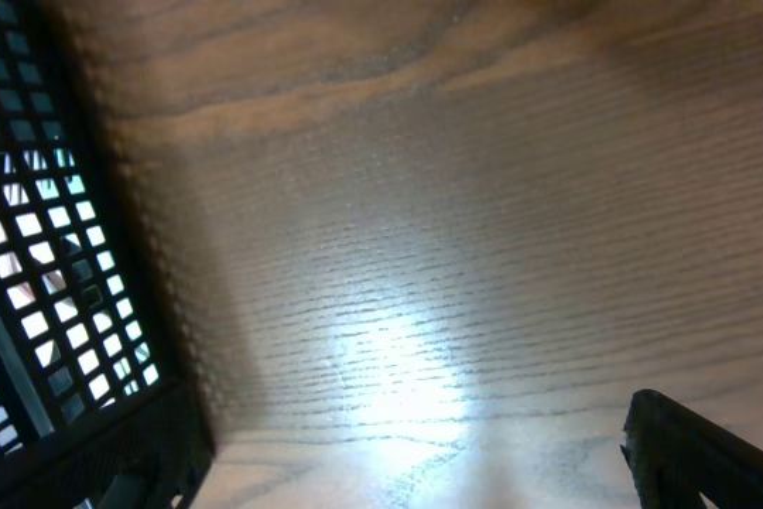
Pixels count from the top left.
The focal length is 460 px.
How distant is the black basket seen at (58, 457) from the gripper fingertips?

0.06 m.

